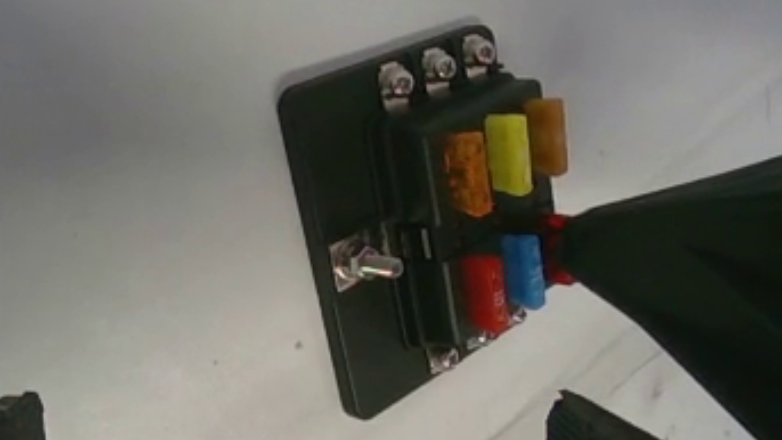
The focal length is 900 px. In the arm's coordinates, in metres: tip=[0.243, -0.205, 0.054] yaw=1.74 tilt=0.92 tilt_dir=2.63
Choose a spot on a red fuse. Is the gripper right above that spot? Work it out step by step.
Red fuse: at (484, 288)
Where the gripper would land: (132, 353)
Offset right in the picture ≈ 0.077 m
Offset up in the picture ≈ 0.007 m
Picture right, in the arm's axes = (cos(yaw), sin(yaw)) = (cos(1.74), sin(1.74)) = (-0.168, 0.986)
Picture up, in the arm's axes = (-sin(yaw), cos(yaw)) = (-0.986, -0.168)
Move = offset right × picture right + offset up × picture up = 0.077 × (-0.168, 0.986) + 0.007 × (-0.986, -0.168) = (-0.020, 0.075) m
Target = tip + move = (0.243, -0.205) + (-0.020, 0.075) = (0.223, -0.130) m
Length of the move = √((-0.020)² + 0.075²) = 0.078 m
Lined up (within 0.02 m)? 0.078 ≥ 0.02, so no
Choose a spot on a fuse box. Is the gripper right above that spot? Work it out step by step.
Fuse box: at (427, 151)
Where the gripper would land: (132, 353)
Offset right in the picture ≈ 0.064 m
Offset up in the picture ≈ 0.039 m
Picture right, in the arm's axes = (cos(yaw), sin(yaw)) = (cos(1.74), sin(1.74)) = (-0.168, 0.986)
Picture up, in the arm's axes = (-sin(yaw), cos(yaw)) = (-0.986, -0.168)
Move = offset right × picture right + offset up × picture up = 0.064 × (-0.168, 0.986) + 0.039 × (-0.986, -0.168) = (-0.049, 0.057) m
Target = tip + move = (0.243, -0.205) + (-0.049, 0.057) = (0.194, -0.148) m
Length of the move = √((-0.049)² + 0.057²) = 0.075 m
Lined up (within 0.02 m)? 0.075 ≥ 0.02, so no
